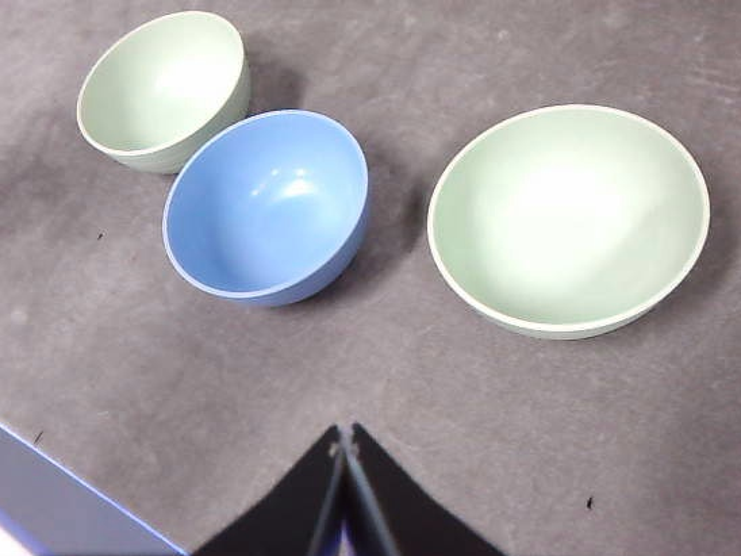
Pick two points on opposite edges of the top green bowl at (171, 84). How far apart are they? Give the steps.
Real span ≈ 13.4 cm
Edges: (96, 147), (237, 33)
Span in pixels = √((237 - 96)² + (147 - 33)²) = 181 px
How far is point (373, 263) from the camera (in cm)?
40.3
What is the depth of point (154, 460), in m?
0.386
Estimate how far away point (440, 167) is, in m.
0.419
